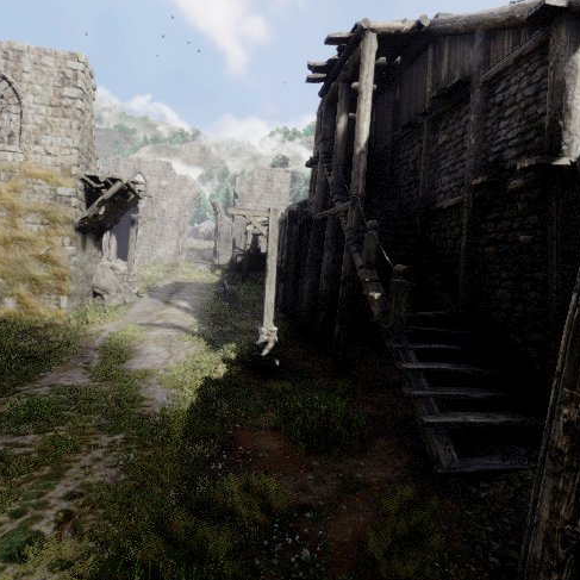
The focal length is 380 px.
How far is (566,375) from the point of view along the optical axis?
3.74m

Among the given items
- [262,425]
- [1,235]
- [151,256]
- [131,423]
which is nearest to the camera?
[131,423]

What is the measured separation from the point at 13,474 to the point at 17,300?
41.2 feet

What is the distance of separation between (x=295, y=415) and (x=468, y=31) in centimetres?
1043

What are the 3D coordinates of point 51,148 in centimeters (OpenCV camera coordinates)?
(-1003, -597, 1524)

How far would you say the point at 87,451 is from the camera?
6.31 m

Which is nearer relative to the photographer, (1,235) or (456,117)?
(456,117)

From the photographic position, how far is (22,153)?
14.9m

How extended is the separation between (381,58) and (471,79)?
17.8 feet

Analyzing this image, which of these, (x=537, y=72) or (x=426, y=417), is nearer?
(x=426, y=417)

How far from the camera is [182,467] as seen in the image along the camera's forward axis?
6222 mm

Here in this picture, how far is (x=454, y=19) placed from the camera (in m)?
10.0

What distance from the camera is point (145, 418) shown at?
7579 mm

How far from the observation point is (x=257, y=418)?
8.28 meters

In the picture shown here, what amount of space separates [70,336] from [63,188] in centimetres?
644

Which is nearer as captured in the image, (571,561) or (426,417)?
(571,561)

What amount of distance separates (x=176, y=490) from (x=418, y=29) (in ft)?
44.6

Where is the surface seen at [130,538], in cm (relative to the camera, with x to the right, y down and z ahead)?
(-185, 284, 463)

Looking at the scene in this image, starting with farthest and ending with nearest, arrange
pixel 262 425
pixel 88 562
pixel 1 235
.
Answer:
pixel 1 235 > pixel 262 425 > pixel 88 562

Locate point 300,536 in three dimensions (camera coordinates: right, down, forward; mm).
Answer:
(120, 3017, 5027)

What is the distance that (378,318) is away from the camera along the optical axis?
881cm

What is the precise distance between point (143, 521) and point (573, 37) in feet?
33.3

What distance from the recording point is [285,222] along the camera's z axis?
23.0m
